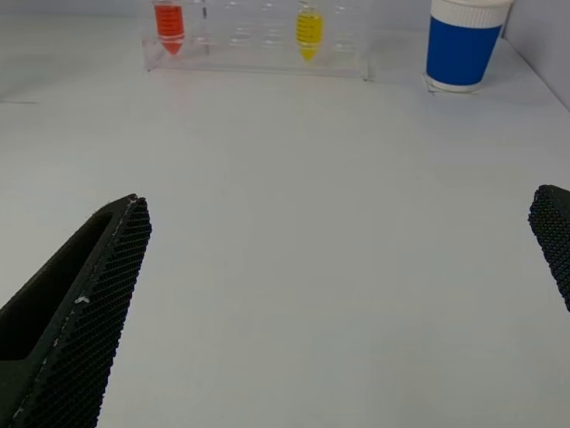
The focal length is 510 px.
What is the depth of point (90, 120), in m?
0.442
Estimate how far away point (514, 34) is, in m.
0.637
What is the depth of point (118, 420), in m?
0.224
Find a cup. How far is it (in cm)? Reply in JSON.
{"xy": [471, 4], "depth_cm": 45.4}
